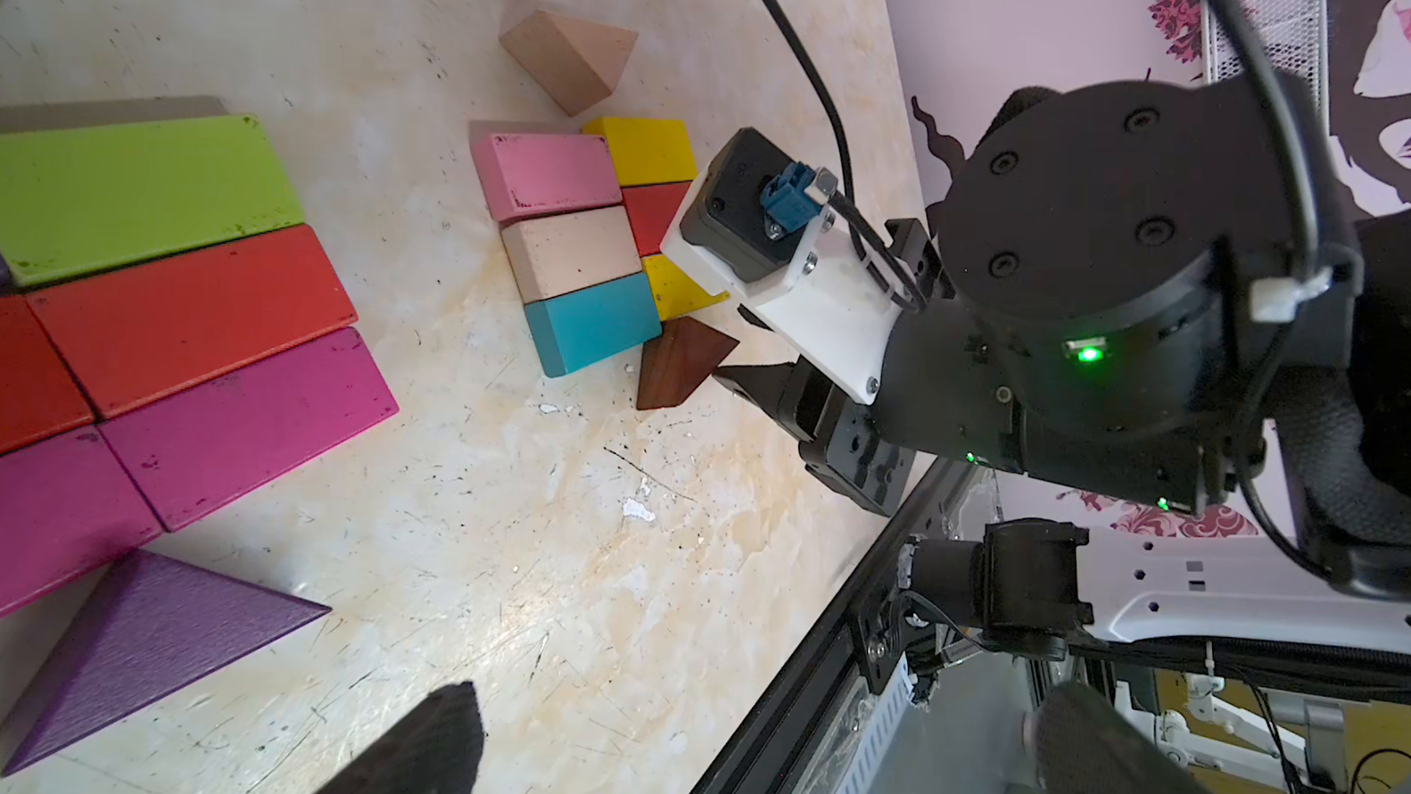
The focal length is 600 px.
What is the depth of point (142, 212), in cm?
14.6
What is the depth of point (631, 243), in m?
0.282
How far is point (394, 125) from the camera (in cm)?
21.2
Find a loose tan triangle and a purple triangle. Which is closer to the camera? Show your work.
Loose tan triangle: at (573, 60), depth ~ 25.1 cm
Purple triangle: at (140, 648), depth ~ 12.9 cm
Depths: 12.9 < 25.1
Closer to the camera: purple triangle
